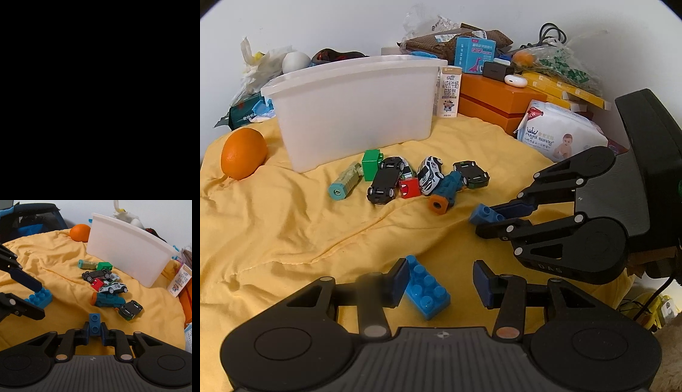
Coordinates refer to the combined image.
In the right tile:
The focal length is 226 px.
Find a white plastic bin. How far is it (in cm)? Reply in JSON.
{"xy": [356, 105], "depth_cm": 26.2}
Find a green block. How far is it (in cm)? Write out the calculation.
Pixel: (371, 165)
Edge pixels: (363, 177), (377, 148)
Apparent size = sqrt((377 - 363)**2 + (177 - 148)**2) = 32 px
Real size ~ 3.9 cm
Distance = focal length * real size / apparent size = 226 * 3.9 / 32 = 27.5 cm
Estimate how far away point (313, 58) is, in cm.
48.1
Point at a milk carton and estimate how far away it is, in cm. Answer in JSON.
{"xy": [449, 92], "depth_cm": 42.9}
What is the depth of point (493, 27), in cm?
57.4
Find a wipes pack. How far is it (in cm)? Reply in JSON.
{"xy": [561, 135], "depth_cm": 32.6}
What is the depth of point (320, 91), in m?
0.22
